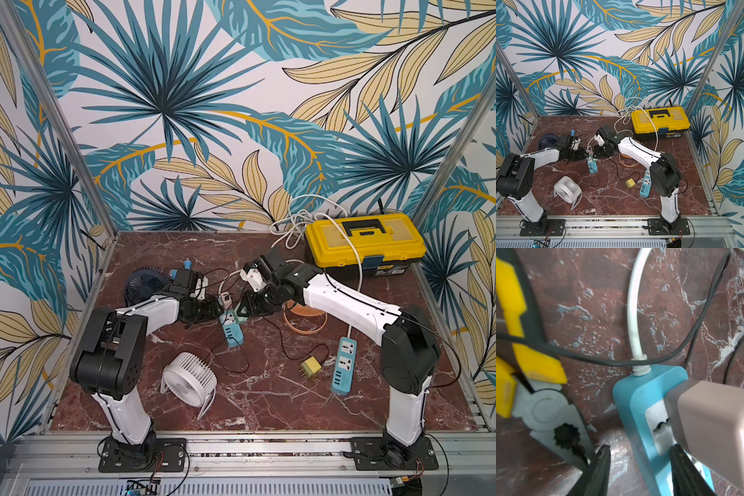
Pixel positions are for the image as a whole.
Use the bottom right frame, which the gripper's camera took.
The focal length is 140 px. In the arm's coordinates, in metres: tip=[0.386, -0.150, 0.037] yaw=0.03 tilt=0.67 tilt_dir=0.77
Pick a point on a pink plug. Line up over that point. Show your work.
Pink plug: at (720, 431)
Going straight down, the gripper lands at: (639, 449)
Error right in the image ≈ 0.013 m
Error up in the image ≈ 0.028 m
Image right, in the arm's axes = (cos(yaw), sin(yaw)) = (cos(0.03), sin(0.03)) = (1.000, 0.030)
Image up, in the arm's axes = (-sin(yaw), cos(yaw)) = (-0.030, 1.000)
Move = error right × image right + error up × image up = 0.013 × (1.000, 0.030) + 0.028 × (-0.030, 1.000) = (0.012, 0.028) m
New position = tip + move = (0.386, -0.150) + (0.012, 0.028) = (0.398, -0.122) m
Length of the move = √(0.012² + 0.028²) = 0.030 m
Lined up to begin with (within 0.02 m)? 0.030 ≥ 0.02, so no
